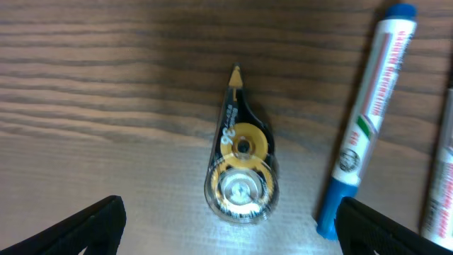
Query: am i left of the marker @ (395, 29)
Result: Yep.
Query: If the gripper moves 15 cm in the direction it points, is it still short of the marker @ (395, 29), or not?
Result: Nope.
